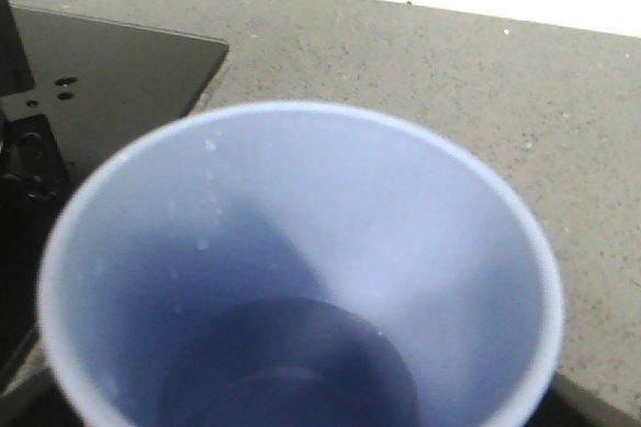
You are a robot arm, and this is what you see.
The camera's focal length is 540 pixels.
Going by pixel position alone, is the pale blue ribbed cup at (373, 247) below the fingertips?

No.

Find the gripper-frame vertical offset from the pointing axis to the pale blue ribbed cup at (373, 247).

2.5 cm up.

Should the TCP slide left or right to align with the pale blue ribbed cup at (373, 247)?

Right.

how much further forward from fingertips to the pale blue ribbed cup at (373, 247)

~2.7 cm.

